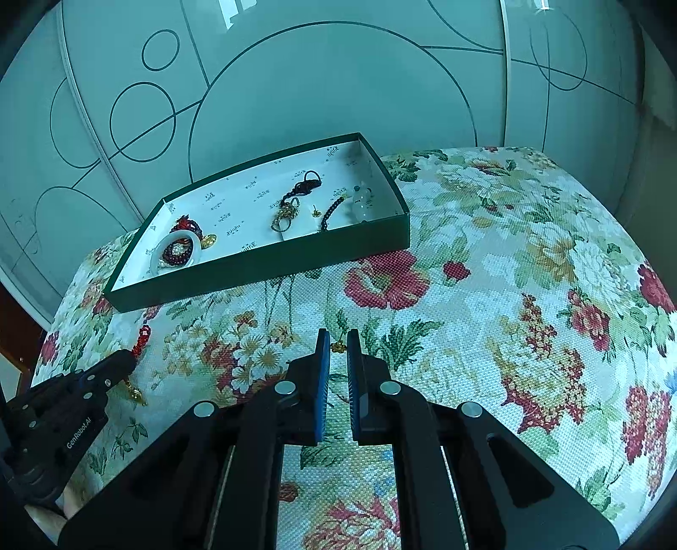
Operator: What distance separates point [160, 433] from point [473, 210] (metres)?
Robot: Roughly 0.334 metres
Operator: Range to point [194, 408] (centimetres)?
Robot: Roughly 6.4 centimetres
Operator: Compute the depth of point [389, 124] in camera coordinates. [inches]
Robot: Roughly 13.7 inches
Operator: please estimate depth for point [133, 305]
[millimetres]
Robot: Roughly 223 millimetres
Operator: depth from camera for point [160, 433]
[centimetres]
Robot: Roughly 13.3 centimetres
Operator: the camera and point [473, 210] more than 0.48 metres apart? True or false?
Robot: False
